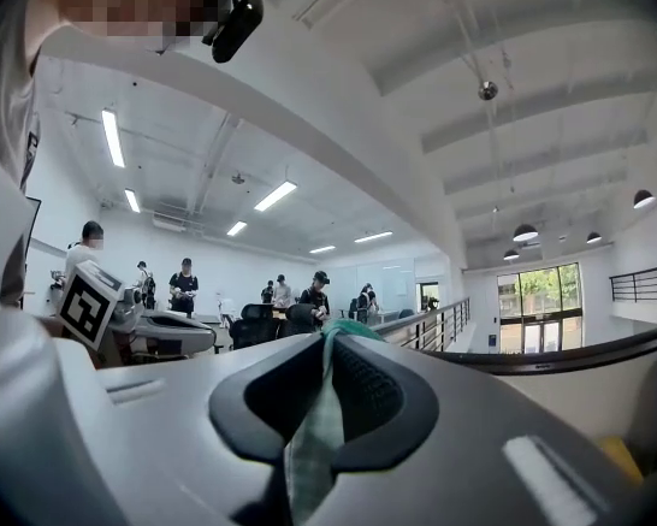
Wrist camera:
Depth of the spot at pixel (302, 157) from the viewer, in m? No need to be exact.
From where the picture was taken, the spot at pixel (302, 157) is about 3.05 m away.
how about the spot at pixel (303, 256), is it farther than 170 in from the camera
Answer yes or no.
Yes.
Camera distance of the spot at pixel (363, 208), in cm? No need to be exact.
The estimated depth of the spot at pixel (363, 208) from the camera is 496 cm.
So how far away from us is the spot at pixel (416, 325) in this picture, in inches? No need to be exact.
The distance from the camera to the spot at pixel (416, 325) is 75 in.
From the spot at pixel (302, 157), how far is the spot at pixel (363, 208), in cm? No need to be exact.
The Euclidean distance from the spot at pixel (302, 157) to the spot at pixel (363, 208) measures 247 cm.
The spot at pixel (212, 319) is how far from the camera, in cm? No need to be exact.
The spot at pixel (212, 319) lies at roughly 264 cm from the camera.
